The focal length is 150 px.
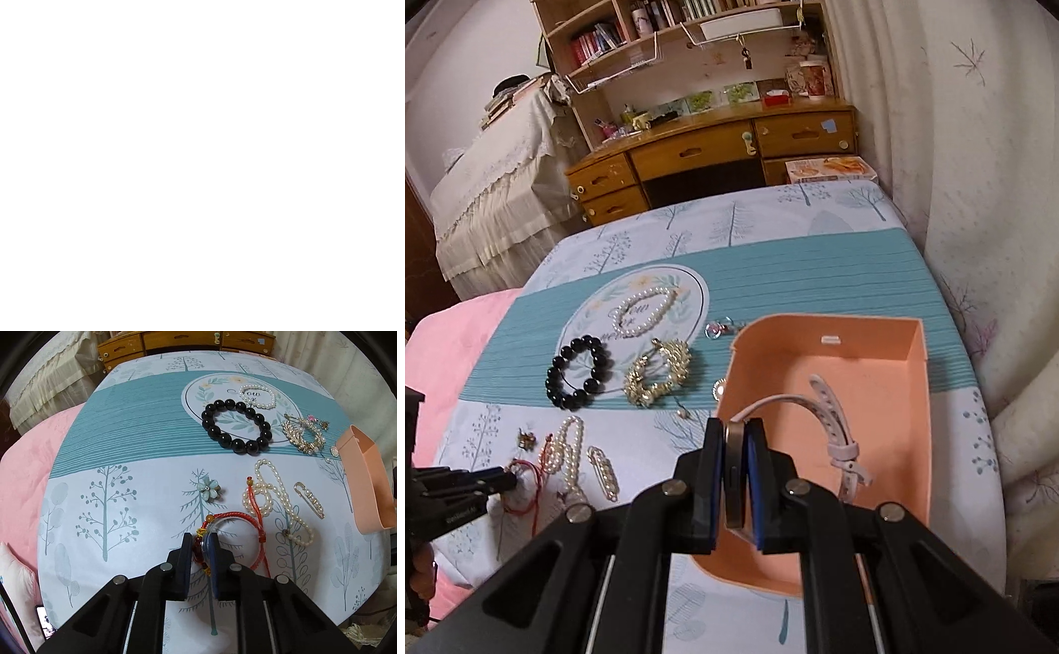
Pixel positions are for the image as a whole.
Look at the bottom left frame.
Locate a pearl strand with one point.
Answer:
(283, 496)

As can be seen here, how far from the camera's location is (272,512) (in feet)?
0.447

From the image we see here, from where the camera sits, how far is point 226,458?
15.6cm

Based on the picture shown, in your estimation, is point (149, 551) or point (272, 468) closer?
point (149, 551)

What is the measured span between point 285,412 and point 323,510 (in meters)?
0.164

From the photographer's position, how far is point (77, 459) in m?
0.164

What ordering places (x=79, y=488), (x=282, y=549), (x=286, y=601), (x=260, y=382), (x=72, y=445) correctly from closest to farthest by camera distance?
(x=286, y=601) < (x=282, y=549) < (x=79, y=488) < (x=72, y=445) < (x=260, y=382)

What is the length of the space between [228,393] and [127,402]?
16.8cm

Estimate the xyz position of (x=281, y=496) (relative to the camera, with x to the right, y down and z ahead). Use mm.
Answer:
(85, -3, 140)

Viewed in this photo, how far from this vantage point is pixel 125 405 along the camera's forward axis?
0.196 metres

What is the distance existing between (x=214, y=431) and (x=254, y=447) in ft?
0.155

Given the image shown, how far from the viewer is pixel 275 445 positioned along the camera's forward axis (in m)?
0.162

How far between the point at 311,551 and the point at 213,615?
11.7 cm

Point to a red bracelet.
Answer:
[236, 527]

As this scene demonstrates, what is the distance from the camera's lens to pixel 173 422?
175 mm

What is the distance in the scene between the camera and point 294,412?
0.622 ft

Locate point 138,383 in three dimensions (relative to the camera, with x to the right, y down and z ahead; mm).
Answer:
(-118, -230, 221)

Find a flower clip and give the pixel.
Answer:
(207,487)

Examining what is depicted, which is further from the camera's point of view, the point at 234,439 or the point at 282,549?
the point at 234,439

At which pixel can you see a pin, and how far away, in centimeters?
[310, 500], 13.9 centimeters

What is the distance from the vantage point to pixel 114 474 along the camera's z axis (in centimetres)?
15.2
